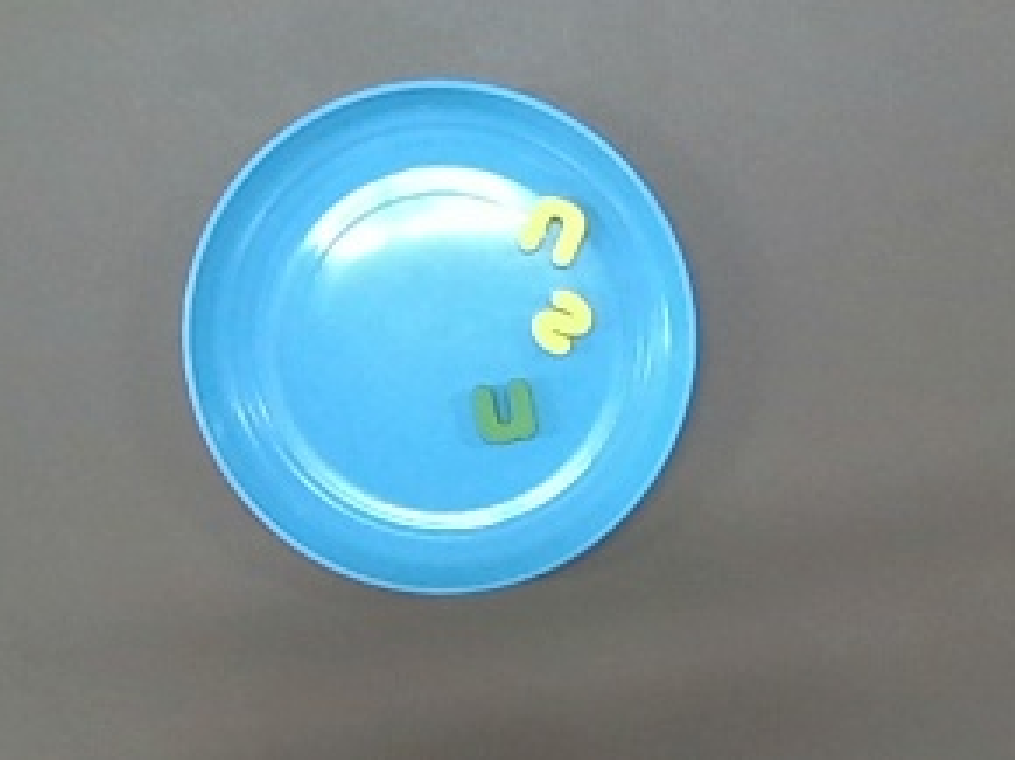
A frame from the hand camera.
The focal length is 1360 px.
**Question:** Planning a pinch grasp on the blue plate: how wide is it (inches)? Roughly is fine. Number only.
**Answer:** 8

**Question:** Give me the depth of the blue plate. [inches] Roughly is fine. Number only.
**Answer:** 21

